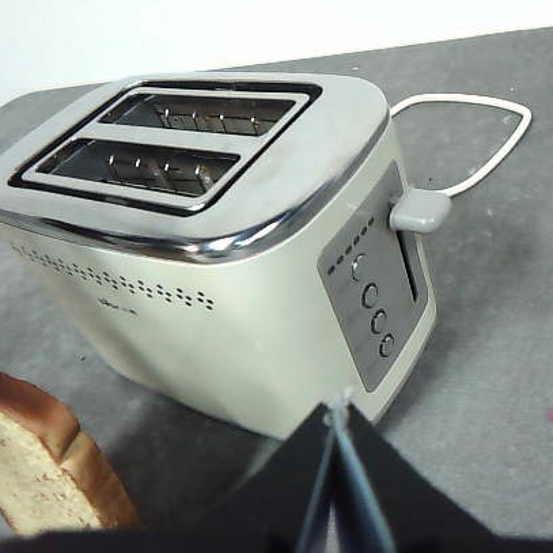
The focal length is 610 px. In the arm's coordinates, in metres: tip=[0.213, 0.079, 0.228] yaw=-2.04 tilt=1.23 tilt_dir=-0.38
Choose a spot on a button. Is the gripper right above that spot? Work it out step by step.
Button: pixel (370, 294)
Spot straight below the gripper: below the image
Error right in the image ≈ -0.012 m
Error up in the image ≈ 0.161 m
Image right, in the arm's axes = (cos(yaw), sin(yaw)) = (cos(-2.04), sin(-2.04)) = (-0.452, -0.892)
Image up, in the arm's axes = (-sin(yaw), cos(yaw)) = (0.892, -0.452)
Move = error right * image right + error up * image up = -0.012 * (-0.452, -0.892) + 0.161 * (0.892, -0.452) = (0.149, -0.062) m
New position = tip + move = (0.213, 0.079) + (0.149, -0.062) = (0.362, 0.017) m
Distance to move = sqrt(0.149^2 + (-0.062)^2) = 0.161 m
Lined up (within 0.02 m)? 0.161 >= 0.02, so no
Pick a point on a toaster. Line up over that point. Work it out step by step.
Toaster: pixel (222, 223)
Spot straight below the gripper: below the image
Error right in the image ≈ -0.063 m
Error up in the image ≈ 0.140 m
Image right, in the arm's axes = (cos(yaw), sin(yaw)) = (cos(-2.04), sin(-2.04)) = (-0.452, -0.892)
Image up, in the arm's axes = (-sin(yaw), cos(yaw)) = (0.892, -0.452)
Move = error right * image right + error up * image up = -0.063 * (-0.452, -0.892) + 0.140 * (0.892, -0.452) = (0.153, -0.007) m
New position = tip + move = (0.213, 0.079) + (0.153, -0.007) = (0.366, 0.072) m
Distance to move = sqrt(0.153^2 + (-0.007)^2) = 0.153 m
Lined up before the move (within 0.02 m)? 0.153 >= 0.02, so no
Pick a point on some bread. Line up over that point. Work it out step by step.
Bread: pixel (19, 440)
Spot straight below the gripper: below the image
Error right in the image ≈ -0.164 m
Error up in the image ≈ 0.075 m
Image right, in the arm's axes = (cos(yaw), sin(yaw)) = (cos(-2.04), sin(-2.04)) = (-0.452, -0.892)
Image up, in the arm's axes = (-sin(yaw), cos(yaw)) = (0.892, -0.452)
Move = error right * image right + error up * image up = -0.164 * (-0.452, -0.892) + 0.075 * (0.892, -0.452) = (0.141, 0.112) m
New position = tip + move = (0.213, 0.079) + (0.141, 0.112) = (0.354, 0.191) m
Distance to move = sqrt(0.141^2 + 0.112^2) = 0.180 m
Lined up before the move (within 0.02 m)? 0.180 >= 0.02, so no
